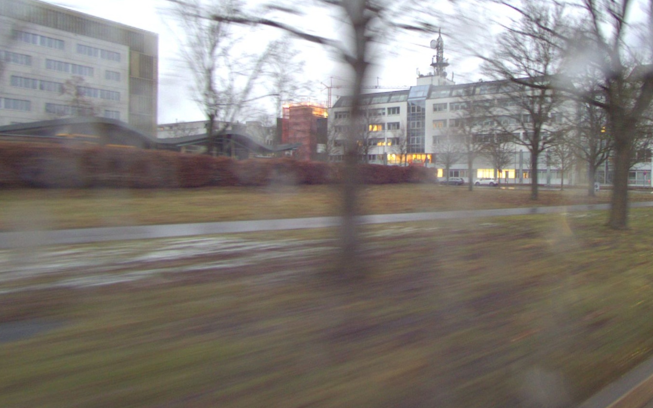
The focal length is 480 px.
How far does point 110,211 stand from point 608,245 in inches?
571

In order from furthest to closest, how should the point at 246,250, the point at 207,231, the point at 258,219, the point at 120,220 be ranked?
the point at 258,219, the point at 120,220, the point at 207,231, the point at 246,250

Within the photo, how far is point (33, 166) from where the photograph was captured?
22.4m

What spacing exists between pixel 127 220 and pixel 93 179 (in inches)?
527

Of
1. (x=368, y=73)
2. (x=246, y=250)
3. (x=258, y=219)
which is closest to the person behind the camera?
(x=368, y=73)

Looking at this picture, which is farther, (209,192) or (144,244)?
(209,192)

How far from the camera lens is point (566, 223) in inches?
544

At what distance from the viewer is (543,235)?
11108 mm

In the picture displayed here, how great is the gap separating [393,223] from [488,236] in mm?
2885

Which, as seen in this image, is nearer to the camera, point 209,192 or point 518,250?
point 518,250

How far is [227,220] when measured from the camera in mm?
13597

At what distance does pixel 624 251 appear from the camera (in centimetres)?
882

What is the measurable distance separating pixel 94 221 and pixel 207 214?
10.7 feet

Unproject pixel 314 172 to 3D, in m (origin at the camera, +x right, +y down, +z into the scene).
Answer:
(-0.86, -2.42, 37.98)

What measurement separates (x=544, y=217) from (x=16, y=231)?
48.7 ft

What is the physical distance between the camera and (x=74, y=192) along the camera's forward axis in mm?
23343

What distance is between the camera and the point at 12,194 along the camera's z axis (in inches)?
835

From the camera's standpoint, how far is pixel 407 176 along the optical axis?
50.2m

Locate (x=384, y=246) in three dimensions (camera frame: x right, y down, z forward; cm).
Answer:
(113, 79, 918)

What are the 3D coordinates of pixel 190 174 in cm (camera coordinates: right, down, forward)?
(-799, -169, 2880)

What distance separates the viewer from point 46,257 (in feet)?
25.9

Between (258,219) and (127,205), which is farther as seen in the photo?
(127,205)

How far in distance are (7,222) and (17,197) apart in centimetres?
968
